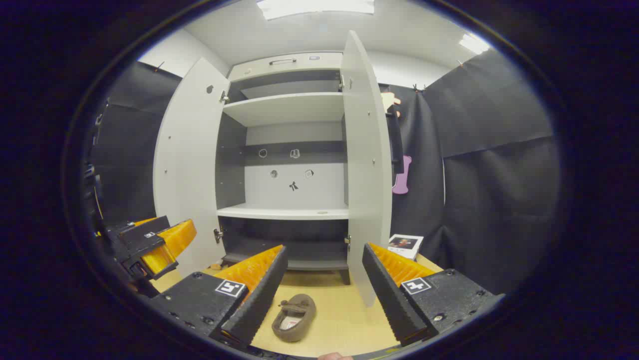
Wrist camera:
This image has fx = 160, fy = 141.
depth to the small box seen at x=405, y=245 ... 63 cm
less depth (the surface at x=354, y=207 vs the surface at x=408, y=244) ... the surface at x=354, y=207
shallower of the surface at x=260, y=210 and the surface at x=282, y=221 ... the surface at x=260, y=210
Distance (the surface at x=211, y=240, the small box seen at x=405, y=245) ... 81 cm
real distance the surface at x=260, y=210 to the surface at x=348, y=252 ... 36 cm
